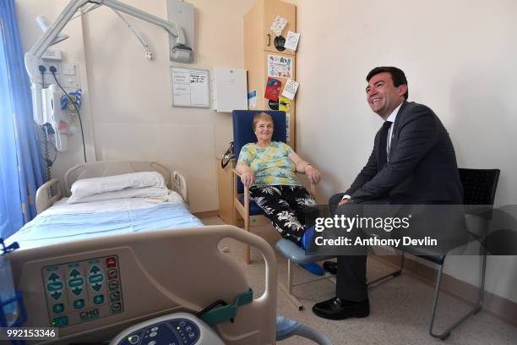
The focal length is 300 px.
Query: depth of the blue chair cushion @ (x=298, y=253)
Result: 162 centimeters
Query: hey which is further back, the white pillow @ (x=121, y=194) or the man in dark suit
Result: The white pillow
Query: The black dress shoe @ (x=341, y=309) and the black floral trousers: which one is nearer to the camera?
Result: The black dress shoe
